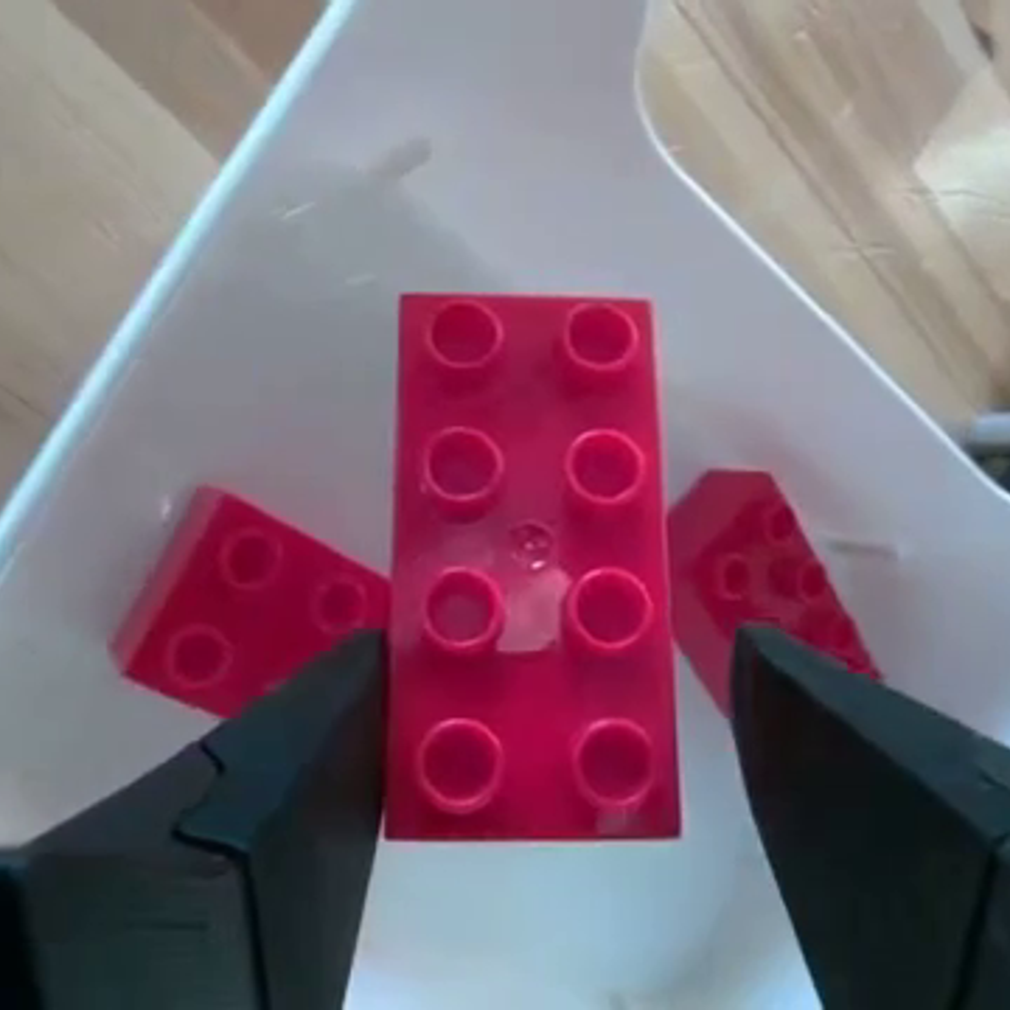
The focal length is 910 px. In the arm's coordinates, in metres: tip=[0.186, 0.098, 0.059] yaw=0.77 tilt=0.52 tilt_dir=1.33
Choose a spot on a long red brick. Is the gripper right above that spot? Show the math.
Long red brick: pixel (526, 570)
Going straight down, the gripper lands at: (570, 662)
Offset right in the image ≈ -0.007 m
Offset up in the image ≈ 0.012 m
Image right, in the arm's axes = (cos(yaw), sin(yaw)) = (cos(0.77), sin(0.77)) = (0.718, 0.696)
Image up, in the arm's axes = (-sin(yaw), cos(yaw)) = (-0.696, 0.718)
Move = offset right × image right + offset up × image up = -0.007 × (0.718, 0.696) + 0.012 × (-0.696, 0.718) = (-0.013, 0.004) m
Goal = tip + move = (0.186, 0.098) + (-0.013, 0.004) = (0.173, 0.102) m
Length of the move = √((-0.013)² + 0.004²) = 0.014 m
Lined up (within 0.02 m)? 0.014 < 0.02, so yes
